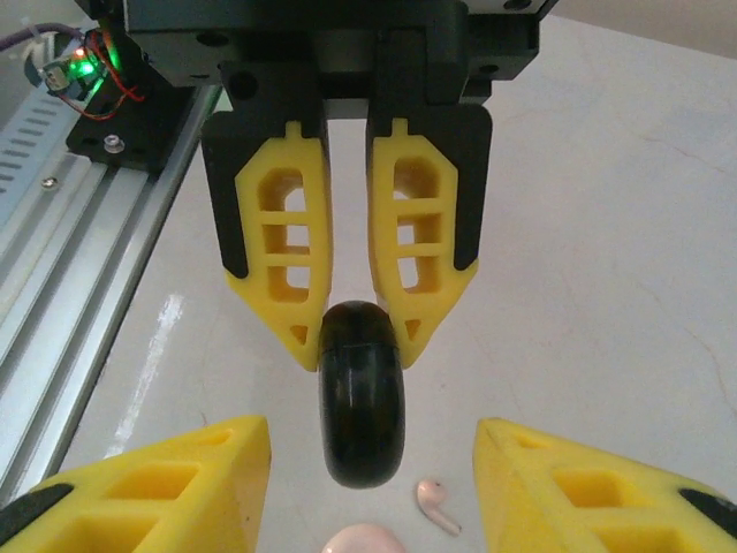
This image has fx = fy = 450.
Q: Which of the two, point column 462, row 24 or point column 546, row 89, is further from the camera?
A. point column 462, row 24 B. point column 546, row 89
A: B
Q: From the camera, how far is point column 69, row 84?
A. 34 centimetres B. 16 centimetres
A: A
Q: Tell me how far into the scene point column 227, row 530 sits, measured from the camera.
A. 14 centimetres B. 54 centimetres C. 7 centimetres D. 27 centimetres
A: C
Q: Can you tell me whether point column 225, row 400 or point column 363, row 448 is closer to the camera?
A. point column 363, row 448 B. point column 225, row 400
A: A
Q: Tell me how far into the scene point column 167, row 70 sits, measured from the camera.
A. 5 centimetres B. 3 centimetres C. 1 centimetre D. 10 centimetres
A: D
Q: Compute the norm of the vector from point column 363, row 448 to point column 225, row 400.
A. 11 centimetres B. 19 centimetres
A: B
